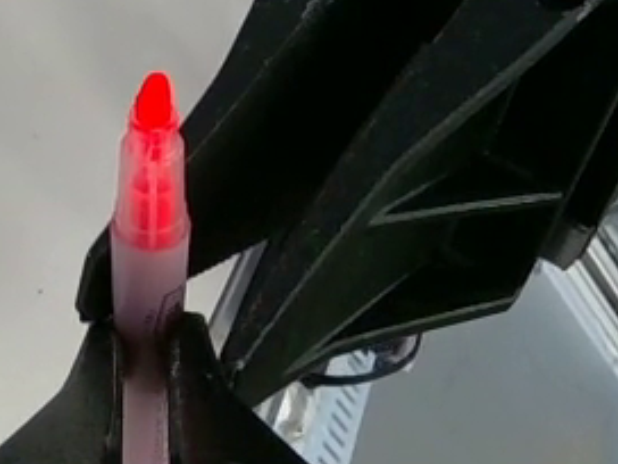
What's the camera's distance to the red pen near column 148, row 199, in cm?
12.2 cm.

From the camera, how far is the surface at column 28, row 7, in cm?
44.4 cm.

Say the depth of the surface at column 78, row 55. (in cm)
46.4 cm.

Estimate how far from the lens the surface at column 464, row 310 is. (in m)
0.169 m.

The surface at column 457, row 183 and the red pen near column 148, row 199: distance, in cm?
5.7 cm.

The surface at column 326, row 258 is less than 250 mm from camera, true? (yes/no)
Yes.

